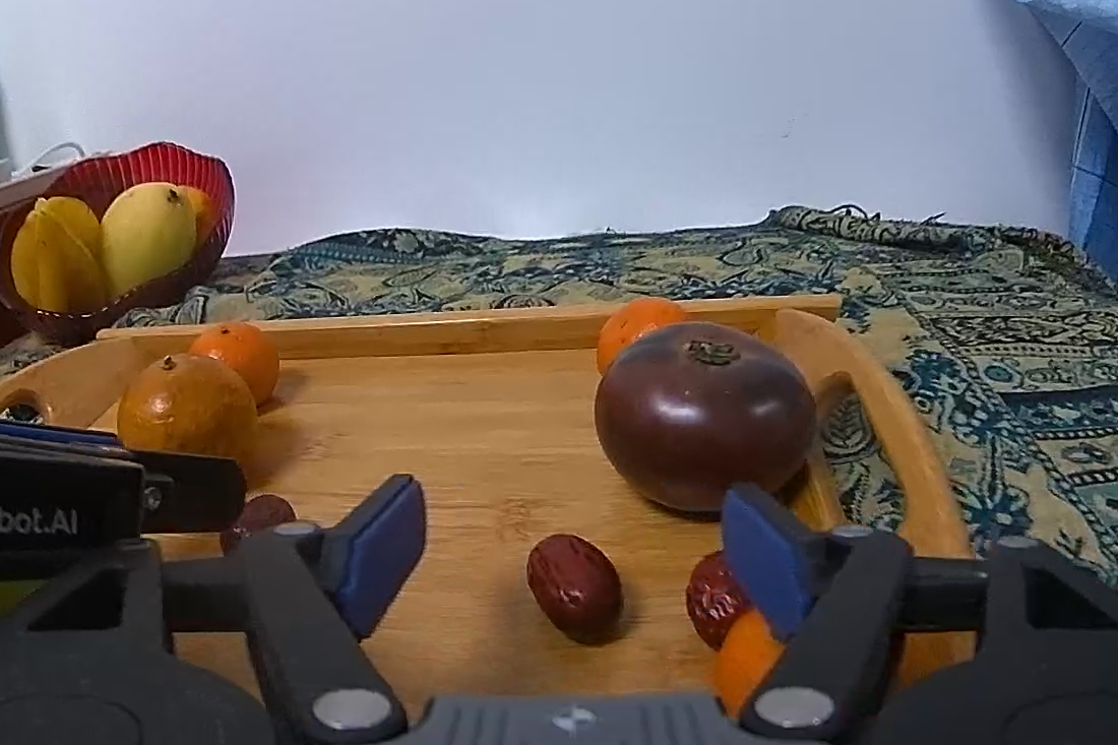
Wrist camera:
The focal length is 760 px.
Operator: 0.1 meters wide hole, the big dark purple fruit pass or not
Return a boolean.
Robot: true
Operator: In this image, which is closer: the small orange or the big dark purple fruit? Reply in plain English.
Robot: the small orange
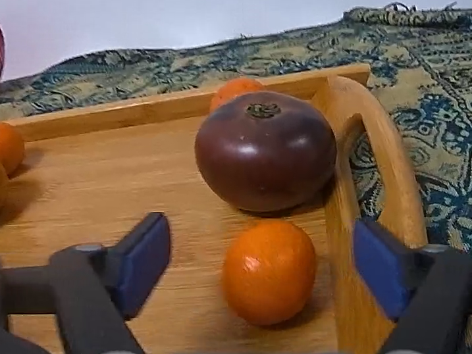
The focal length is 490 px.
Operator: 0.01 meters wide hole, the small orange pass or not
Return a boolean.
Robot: false
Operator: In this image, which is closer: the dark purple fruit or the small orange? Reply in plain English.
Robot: the small orange
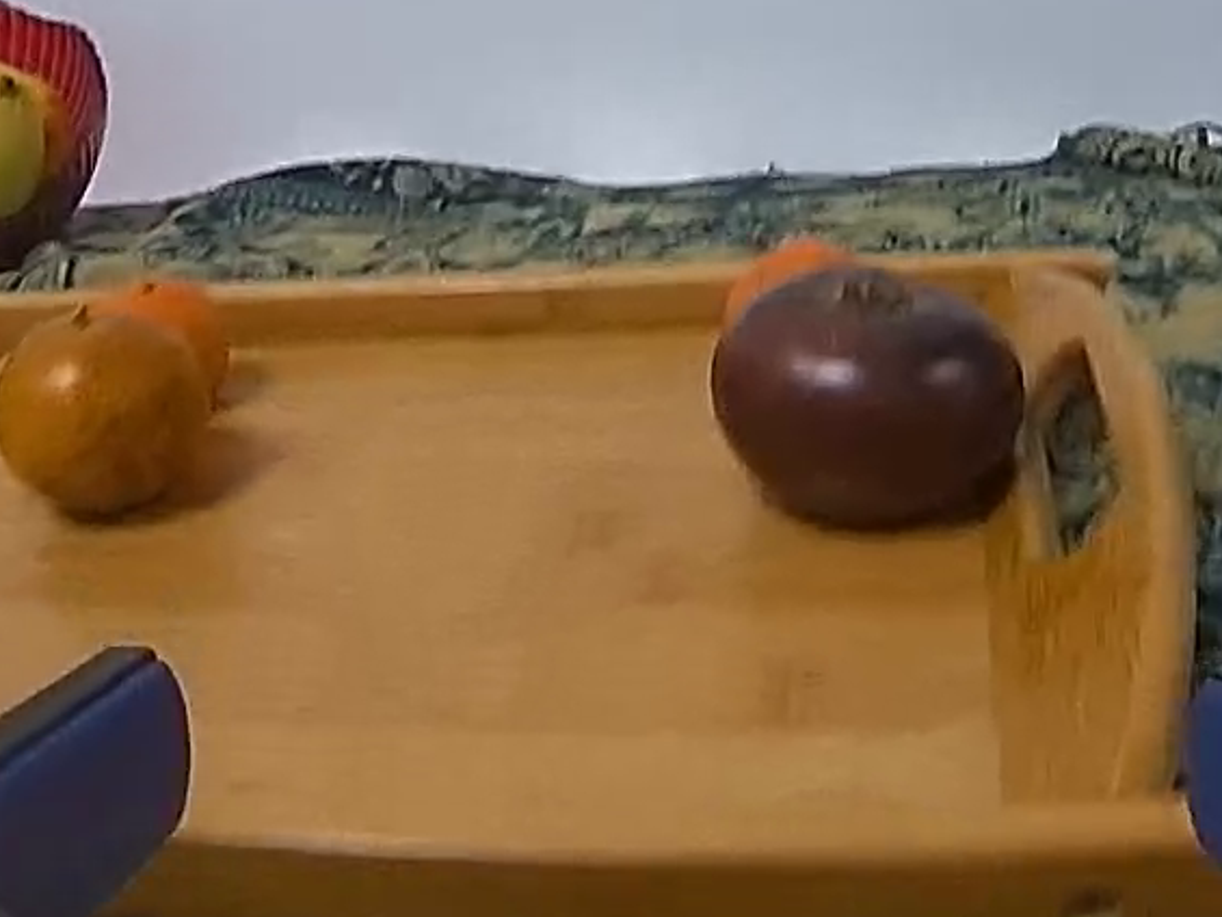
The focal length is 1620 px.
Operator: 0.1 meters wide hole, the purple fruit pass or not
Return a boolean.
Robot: true
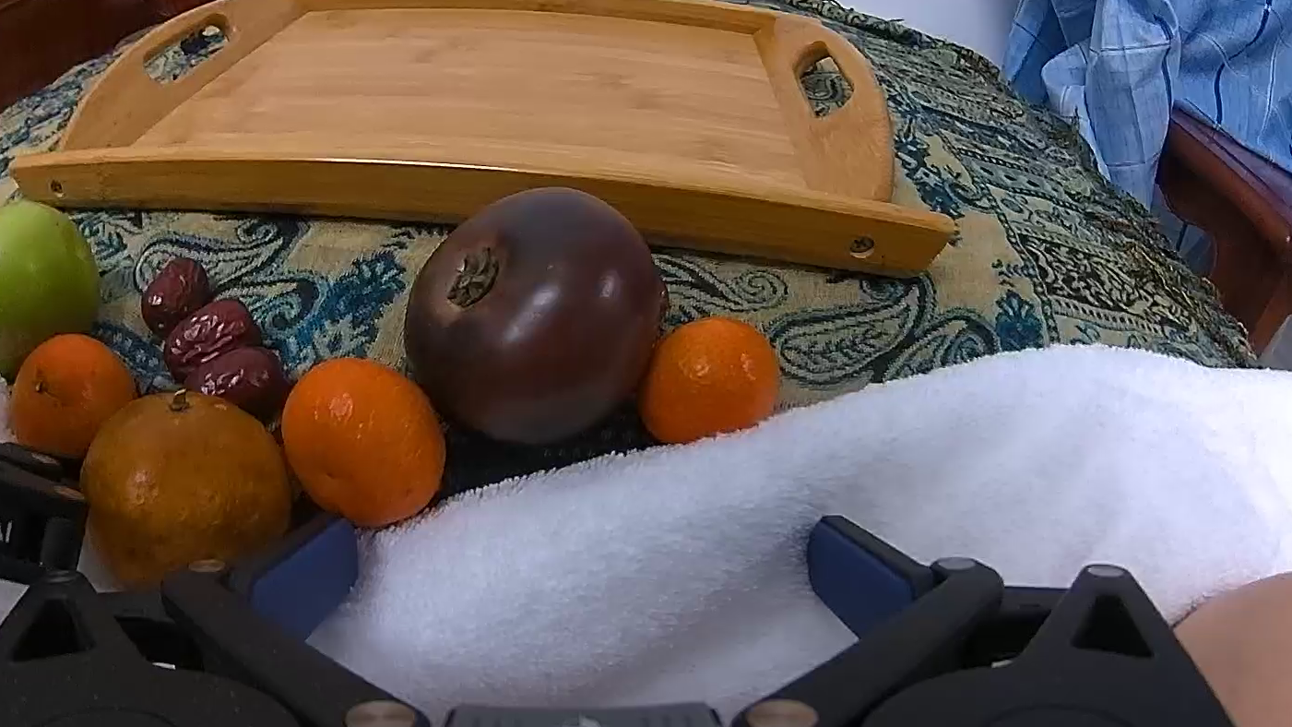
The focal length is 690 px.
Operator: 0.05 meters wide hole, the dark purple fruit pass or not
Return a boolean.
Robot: false
